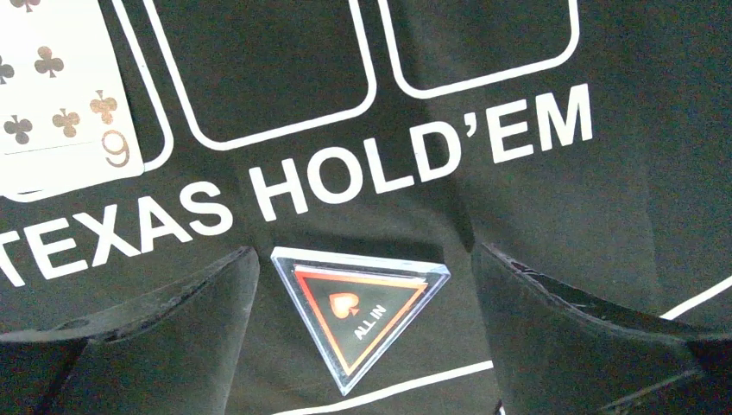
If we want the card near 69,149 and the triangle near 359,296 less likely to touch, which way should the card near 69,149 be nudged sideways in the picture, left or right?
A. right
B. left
B.
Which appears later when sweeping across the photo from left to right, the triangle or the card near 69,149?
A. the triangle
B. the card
A.
